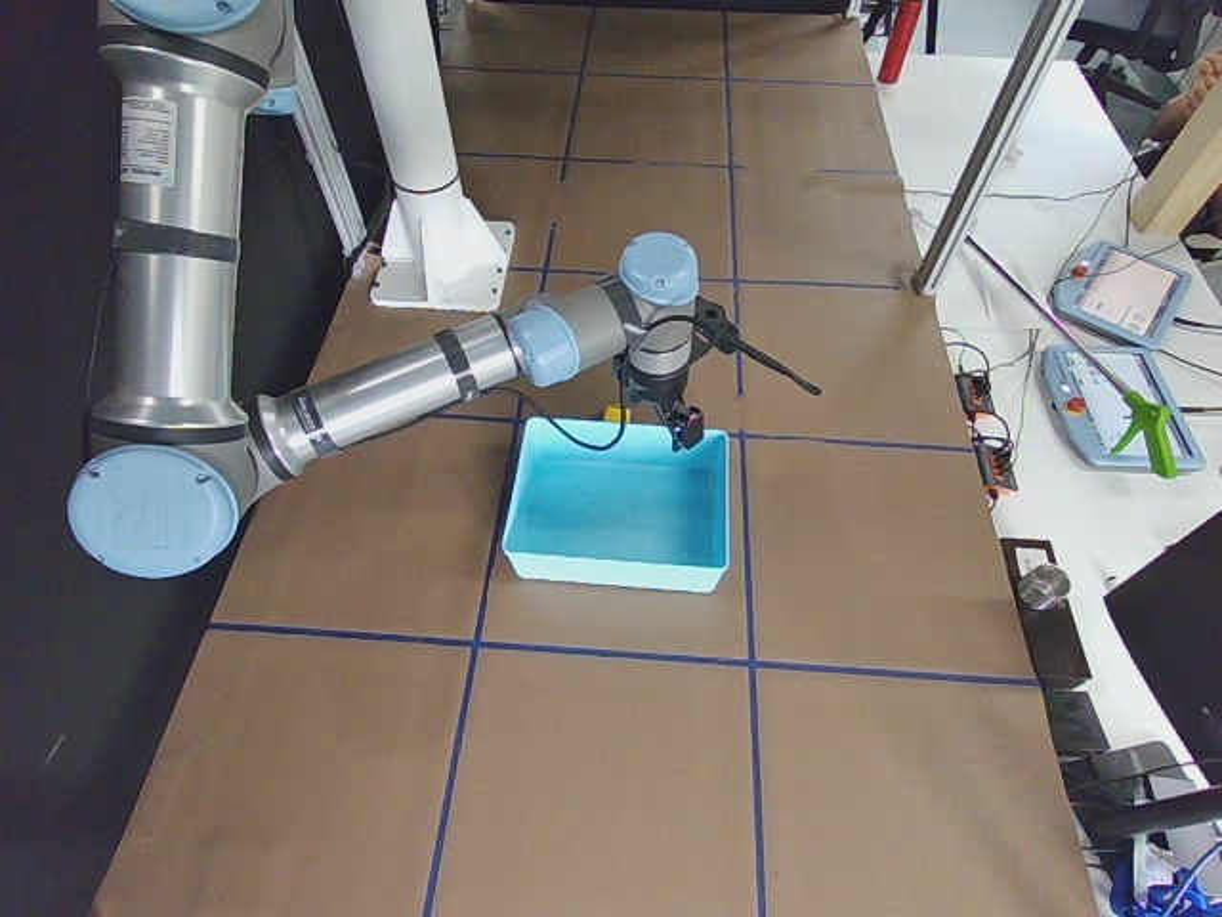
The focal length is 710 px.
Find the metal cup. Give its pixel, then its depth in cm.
(1043, 587), 108.3 cm
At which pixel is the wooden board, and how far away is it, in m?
(1173, 193), 1.646 m
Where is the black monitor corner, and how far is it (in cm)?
(1167, 616), 90.7 cm
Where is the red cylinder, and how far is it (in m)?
(902, 27), 2.009 m
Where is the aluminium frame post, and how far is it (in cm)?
(1043, 39), 102.9 cm
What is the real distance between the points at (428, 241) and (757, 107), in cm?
102.3
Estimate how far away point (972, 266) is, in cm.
164.5
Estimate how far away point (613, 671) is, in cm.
100.2
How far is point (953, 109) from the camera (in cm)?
203.5
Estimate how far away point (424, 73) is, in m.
1.12
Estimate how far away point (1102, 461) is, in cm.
130.7
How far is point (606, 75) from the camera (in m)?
1.95
